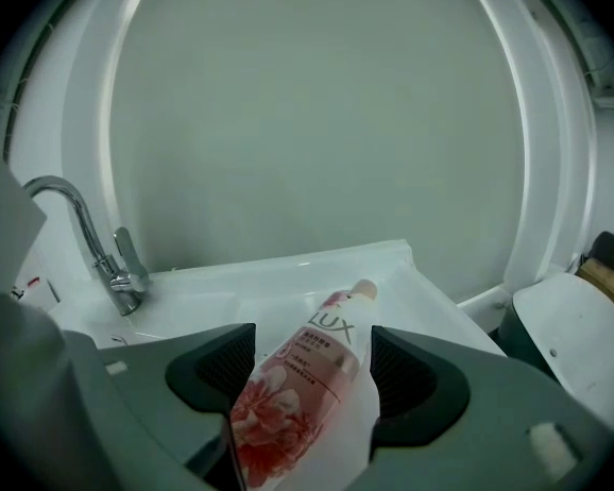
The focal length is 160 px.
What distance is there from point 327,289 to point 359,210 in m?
0.201

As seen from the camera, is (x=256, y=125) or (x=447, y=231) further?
(x=447, y=231)

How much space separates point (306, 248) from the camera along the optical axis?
1.210 ft

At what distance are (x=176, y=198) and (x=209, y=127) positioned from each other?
0.179 metres

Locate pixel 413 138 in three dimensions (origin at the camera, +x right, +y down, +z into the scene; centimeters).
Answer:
(23.6, -24.0, 28.1)

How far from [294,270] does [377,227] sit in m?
0.237

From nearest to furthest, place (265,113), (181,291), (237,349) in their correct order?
(237,349)
(181,291)
(265,113)

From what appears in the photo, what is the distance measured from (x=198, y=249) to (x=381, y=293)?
41.6 centimetres

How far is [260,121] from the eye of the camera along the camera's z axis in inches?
10.69

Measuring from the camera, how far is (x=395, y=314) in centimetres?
16.8

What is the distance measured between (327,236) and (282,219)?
0.109m

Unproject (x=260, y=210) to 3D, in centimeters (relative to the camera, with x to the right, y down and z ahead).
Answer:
(-10.0, -7.5, 33.8)

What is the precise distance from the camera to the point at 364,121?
27.3 cm

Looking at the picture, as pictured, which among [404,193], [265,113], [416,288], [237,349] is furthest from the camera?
[404,193]

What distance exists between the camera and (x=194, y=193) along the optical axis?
0.317m

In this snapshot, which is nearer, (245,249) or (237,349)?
(237,349)

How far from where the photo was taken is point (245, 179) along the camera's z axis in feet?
1.026

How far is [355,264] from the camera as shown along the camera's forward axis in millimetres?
226

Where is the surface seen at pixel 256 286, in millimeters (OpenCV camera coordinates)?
(-74, 60, 226)

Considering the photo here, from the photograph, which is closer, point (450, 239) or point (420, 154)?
point (420, 154)

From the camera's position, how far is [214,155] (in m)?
0.291

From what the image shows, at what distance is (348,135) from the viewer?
285mm

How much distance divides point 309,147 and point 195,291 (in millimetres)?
332
